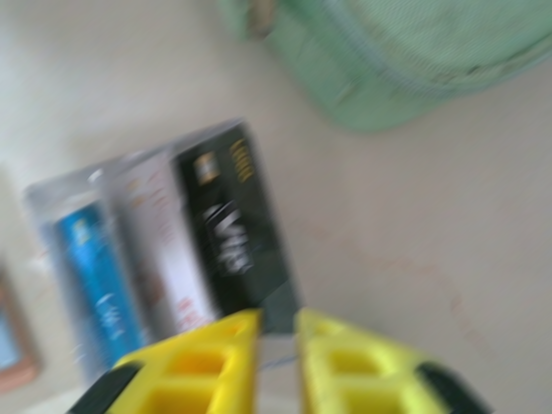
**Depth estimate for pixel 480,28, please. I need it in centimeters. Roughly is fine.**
12 cm.

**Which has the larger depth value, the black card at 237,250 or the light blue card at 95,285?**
The light blue card.

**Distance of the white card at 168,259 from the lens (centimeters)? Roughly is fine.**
15 cm.

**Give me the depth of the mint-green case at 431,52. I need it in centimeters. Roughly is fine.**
11 cm.

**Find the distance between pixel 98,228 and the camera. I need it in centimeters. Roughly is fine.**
15 cm.

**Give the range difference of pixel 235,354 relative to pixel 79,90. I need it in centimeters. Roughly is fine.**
-12 cm.

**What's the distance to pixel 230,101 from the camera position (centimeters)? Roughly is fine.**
20 cm.

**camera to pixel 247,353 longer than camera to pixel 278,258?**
No.

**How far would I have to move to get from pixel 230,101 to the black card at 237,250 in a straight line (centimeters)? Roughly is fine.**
10 cm.

